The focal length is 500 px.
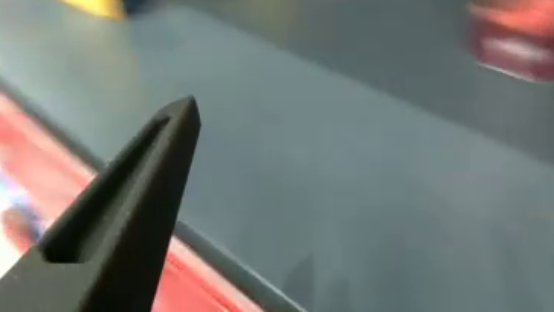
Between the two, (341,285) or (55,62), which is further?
(55,62)

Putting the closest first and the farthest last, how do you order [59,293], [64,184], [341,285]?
[59,293] → [341,285] → [64,184]

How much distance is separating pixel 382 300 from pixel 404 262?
0.86 inches

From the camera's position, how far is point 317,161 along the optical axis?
273 millimetres

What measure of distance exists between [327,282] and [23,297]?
0.524ft

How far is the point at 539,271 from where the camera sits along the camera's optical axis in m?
0.212

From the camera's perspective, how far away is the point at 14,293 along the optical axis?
78 mm

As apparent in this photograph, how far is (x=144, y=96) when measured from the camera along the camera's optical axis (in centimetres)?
32.9

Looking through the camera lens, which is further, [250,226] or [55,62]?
[55,62]

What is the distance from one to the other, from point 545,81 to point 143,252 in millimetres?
301

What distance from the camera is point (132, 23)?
0.393 meters

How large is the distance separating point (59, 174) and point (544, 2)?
31.8 cm

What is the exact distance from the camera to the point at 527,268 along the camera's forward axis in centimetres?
21.4

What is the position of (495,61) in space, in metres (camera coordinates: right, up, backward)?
(0.149, 0.065, -0.317)

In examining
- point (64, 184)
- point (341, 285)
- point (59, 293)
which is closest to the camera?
point (59, 293)

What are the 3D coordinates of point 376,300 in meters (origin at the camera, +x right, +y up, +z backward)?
(0.043, -0.062, -0.212)

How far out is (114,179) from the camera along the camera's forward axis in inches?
3.95

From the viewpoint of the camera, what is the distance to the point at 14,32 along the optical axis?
398 millimetres

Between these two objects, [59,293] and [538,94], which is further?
[538,94]

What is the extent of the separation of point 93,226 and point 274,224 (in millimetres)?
158

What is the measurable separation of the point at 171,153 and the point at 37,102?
0.867ft

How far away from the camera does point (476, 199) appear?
244 millimetres

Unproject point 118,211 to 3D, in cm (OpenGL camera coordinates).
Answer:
(-2.8, -1.0, -9.6)
